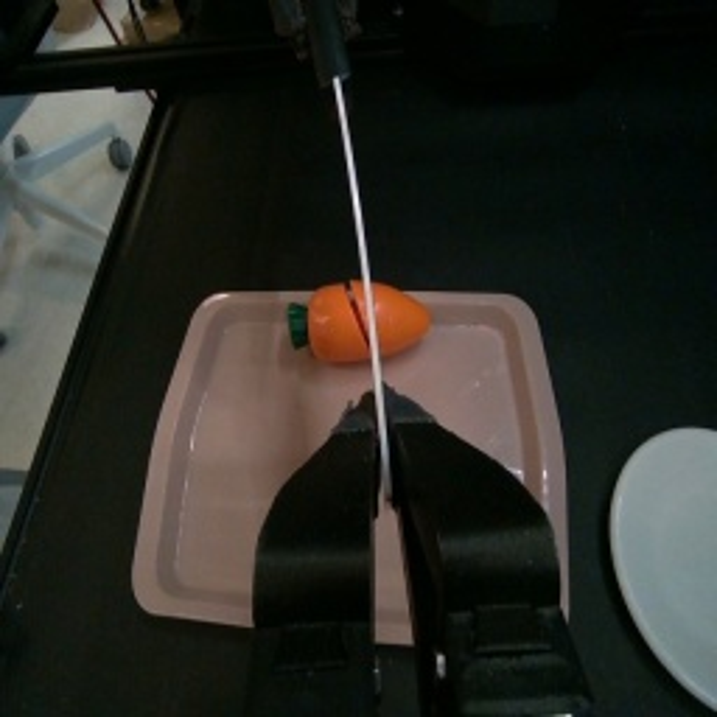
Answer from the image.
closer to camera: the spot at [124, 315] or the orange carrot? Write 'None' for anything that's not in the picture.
The orange carrot.

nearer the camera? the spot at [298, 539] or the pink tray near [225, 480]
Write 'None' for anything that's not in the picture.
The spot at [298, 539].

